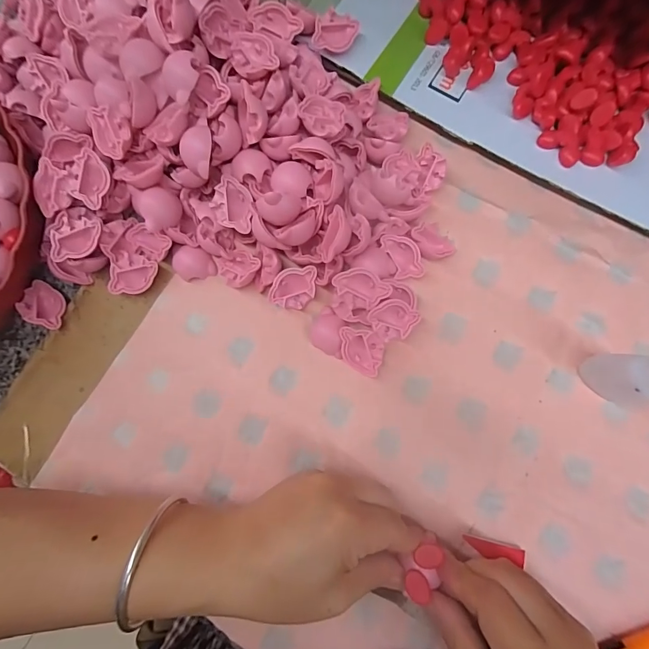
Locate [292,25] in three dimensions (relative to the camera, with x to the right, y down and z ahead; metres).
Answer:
(-0.023, -0.215, 0.276)

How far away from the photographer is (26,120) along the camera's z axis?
11.12 inches

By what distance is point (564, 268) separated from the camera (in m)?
0.276

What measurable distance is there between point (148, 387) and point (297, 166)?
18.3 centimetres

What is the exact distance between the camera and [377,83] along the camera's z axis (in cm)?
28.2

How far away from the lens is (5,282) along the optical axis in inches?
9.79

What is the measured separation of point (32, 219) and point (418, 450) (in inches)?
11.89

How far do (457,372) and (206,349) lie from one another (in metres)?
0.178

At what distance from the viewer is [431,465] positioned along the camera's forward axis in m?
0.257

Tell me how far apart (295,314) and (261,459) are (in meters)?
0.103

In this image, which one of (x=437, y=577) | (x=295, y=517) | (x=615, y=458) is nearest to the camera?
(x=295, y=517)

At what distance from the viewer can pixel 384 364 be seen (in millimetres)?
272

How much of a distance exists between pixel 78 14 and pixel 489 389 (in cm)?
38.0

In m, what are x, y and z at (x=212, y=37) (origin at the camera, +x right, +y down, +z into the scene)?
(-0.069, -0.177, 0.237)

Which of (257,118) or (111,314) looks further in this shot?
(111,314)

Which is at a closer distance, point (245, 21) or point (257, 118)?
point (257, 118)

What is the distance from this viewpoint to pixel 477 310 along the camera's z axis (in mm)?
273

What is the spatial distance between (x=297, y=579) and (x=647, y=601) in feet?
0.745

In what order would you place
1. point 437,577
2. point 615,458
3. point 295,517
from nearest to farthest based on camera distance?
point 295,517
point 437,577
point 615,458

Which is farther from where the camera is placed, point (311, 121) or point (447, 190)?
point (447, 190)

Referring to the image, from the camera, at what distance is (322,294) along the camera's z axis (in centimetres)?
28.4

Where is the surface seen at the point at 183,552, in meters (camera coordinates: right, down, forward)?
(-0.070, 0.113, 0.191)

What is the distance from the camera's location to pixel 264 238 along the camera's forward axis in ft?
0.834
